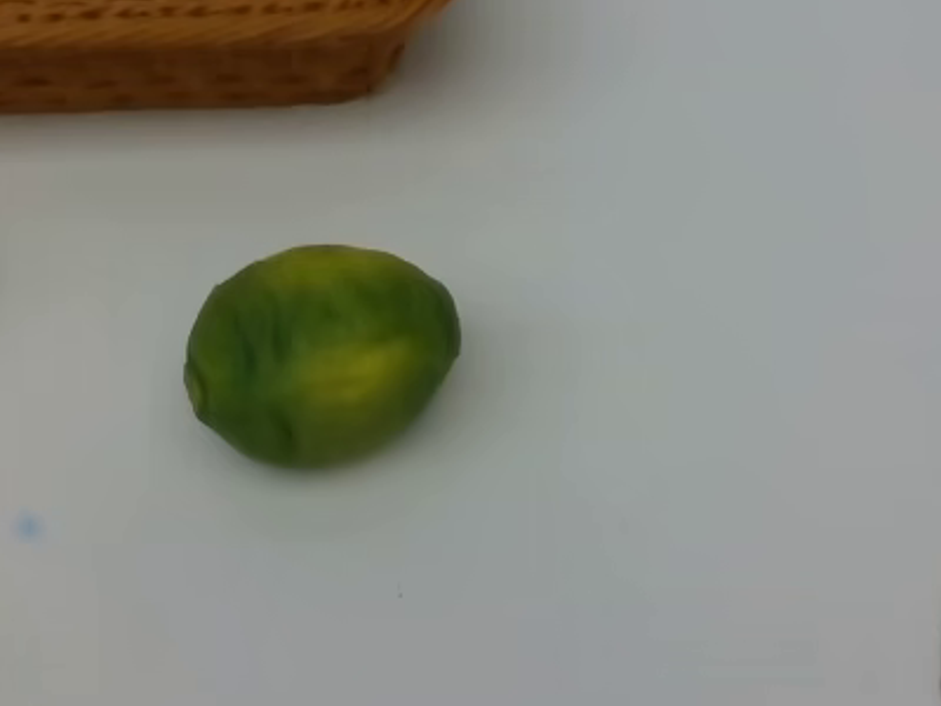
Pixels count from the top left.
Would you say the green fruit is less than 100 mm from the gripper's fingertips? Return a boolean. False
